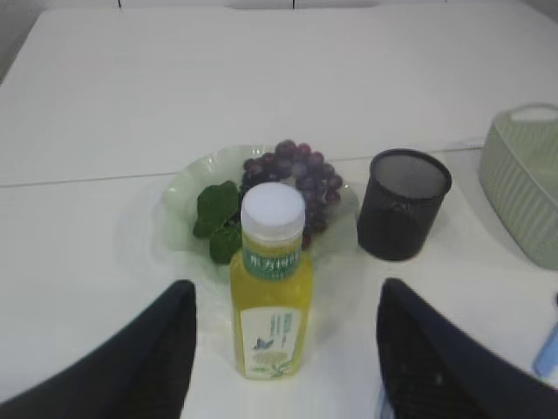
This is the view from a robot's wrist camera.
The lateral shift required before the jaws line up with the bottle @ 272,283 is 8 mm left.
Ignoring sideways offset, the bottle @ 272,283 is ahead of the fingertips along the tool axis by 150 mm.
